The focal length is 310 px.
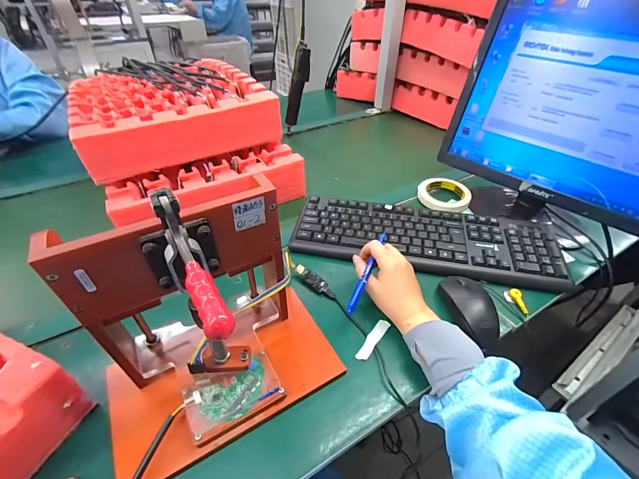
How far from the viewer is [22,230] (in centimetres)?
71.8

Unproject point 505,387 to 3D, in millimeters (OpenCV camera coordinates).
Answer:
(183, 146, 311)

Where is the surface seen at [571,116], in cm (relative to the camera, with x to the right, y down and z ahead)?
(40.3, -19.6, 50.4)

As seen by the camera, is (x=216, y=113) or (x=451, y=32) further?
(x=451, y=32)

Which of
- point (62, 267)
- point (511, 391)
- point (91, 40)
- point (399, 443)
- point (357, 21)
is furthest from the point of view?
point (91, 40)

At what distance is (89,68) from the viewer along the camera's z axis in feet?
6.833

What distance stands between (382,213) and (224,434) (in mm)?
417

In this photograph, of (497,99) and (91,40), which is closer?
(497,99)

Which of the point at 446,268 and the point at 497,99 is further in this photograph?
the point at 497,99

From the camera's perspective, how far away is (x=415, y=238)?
53.3 cm

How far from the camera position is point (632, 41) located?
43.8 cm

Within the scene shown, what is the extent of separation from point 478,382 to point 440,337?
2.53 inches

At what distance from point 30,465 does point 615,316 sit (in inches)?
39.79

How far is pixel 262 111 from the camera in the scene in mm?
606

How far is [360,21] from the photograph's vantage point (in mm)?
1064

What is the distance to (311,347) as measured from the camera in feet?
1.327

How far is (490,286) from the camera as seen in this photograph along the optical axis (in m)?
0.490

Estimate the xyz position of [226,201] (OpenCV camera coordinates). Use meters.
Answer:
(-0.081, -0.033, 0.276)

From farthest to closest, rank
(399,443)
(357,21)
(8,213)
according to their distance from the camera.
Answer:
(357,21) > (399,443) > (8,213)

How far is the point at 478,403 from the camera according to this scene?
0.999 ft

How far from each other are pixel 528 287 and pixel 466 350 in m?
0.203

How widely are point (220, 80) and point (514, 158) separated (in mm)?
637

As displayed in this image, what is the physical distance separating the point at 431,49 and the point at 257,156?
2.112 feet
